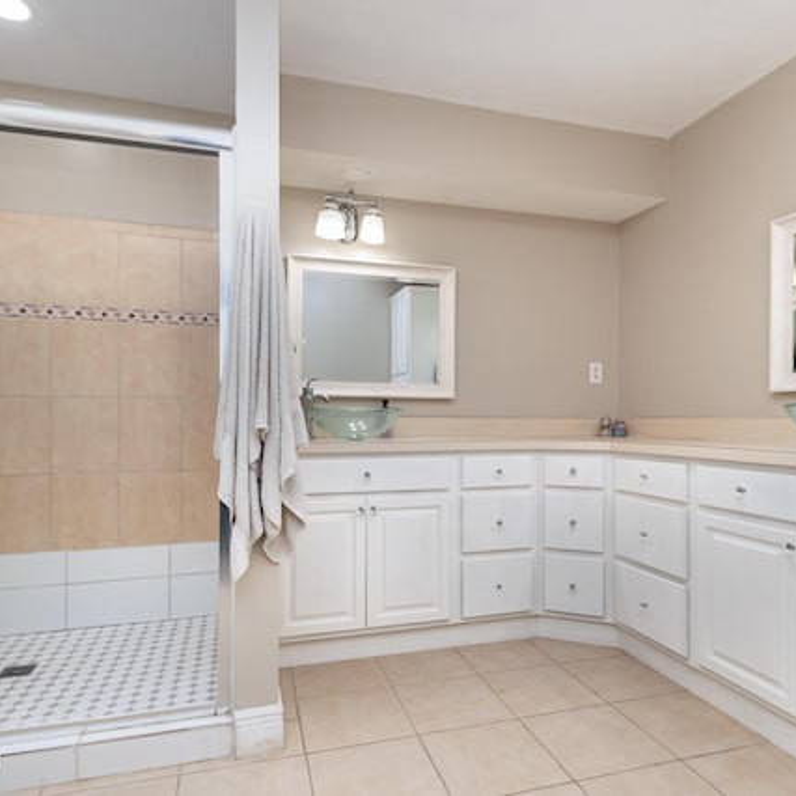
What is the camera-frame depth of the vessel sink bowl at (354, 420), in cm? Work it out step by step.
Edges: (310, 416), (396, 420)
Actual span parallel to the image plane ≈ 37.1 cm
Span in the image = √((396 - 310)² + (420 - 416)²) = 86 px
Focal length ≈ 570 px
Depth = focal length · actual span / span in the image = 570 · 37.1 / 86 = 245.9 cm
